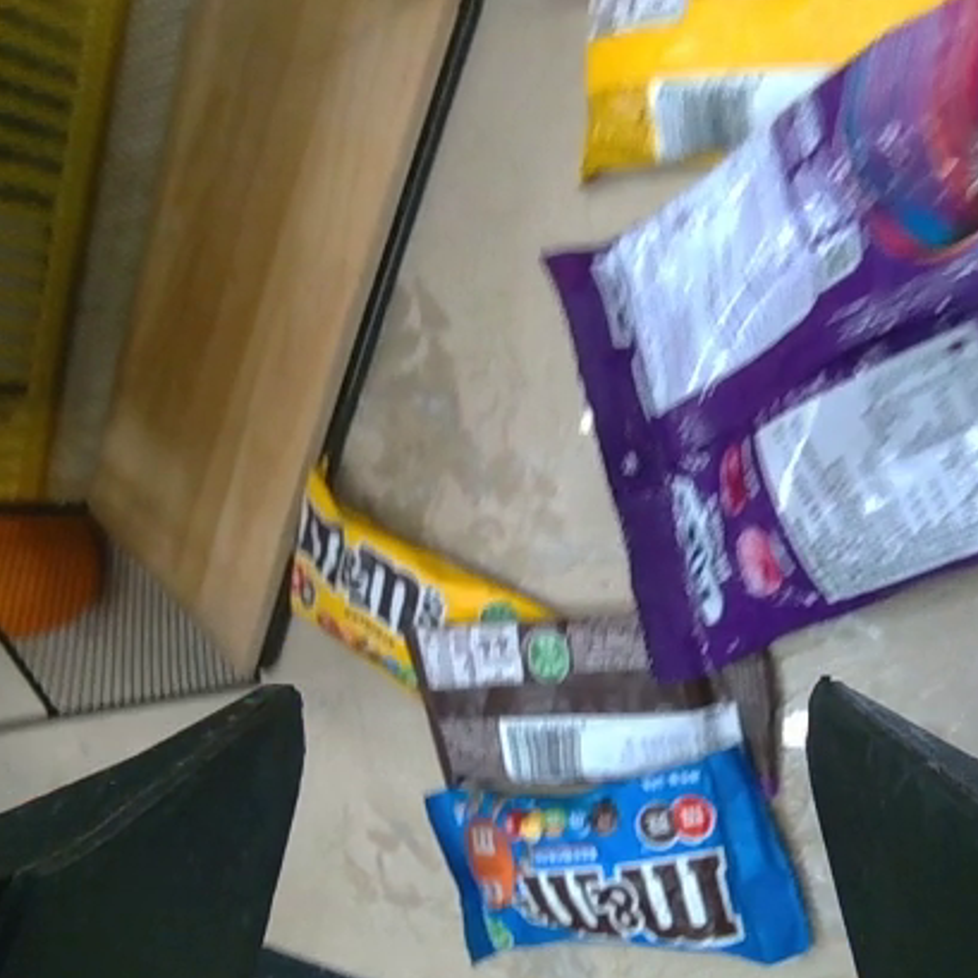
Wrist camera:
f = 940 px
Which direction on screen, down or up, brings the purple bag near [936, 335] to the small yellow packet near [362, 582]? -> down
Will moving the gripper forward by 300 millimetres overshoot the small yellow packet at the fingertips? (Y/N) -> Y
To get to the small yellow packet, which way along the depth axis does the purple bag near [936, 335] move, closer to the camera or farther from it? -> farther
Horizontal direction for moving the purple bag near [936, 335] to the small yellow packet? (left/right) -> left
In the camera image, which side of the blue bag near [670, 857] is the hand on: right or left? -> left
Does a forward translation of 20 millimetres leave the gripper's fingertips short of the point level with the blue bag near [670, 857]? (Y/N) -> Y
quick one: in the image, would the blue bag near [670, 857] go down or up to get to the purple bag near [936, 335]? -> up
